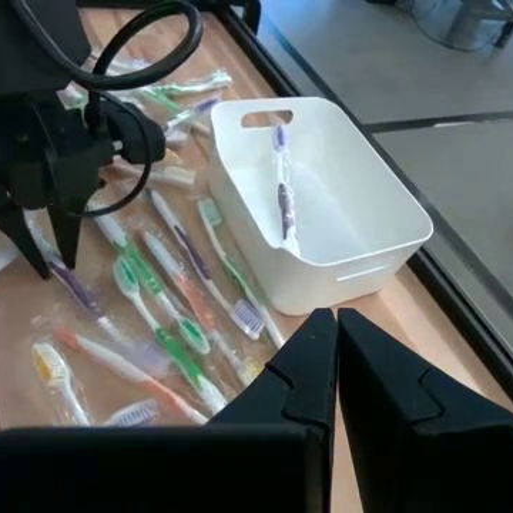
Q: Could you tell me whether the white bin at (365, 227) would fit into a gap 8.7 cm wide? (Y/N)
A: N
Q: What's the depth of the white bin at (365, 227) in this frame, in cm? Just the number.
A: 45
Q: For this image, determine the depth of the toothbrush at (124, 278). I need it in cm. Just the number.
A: 36
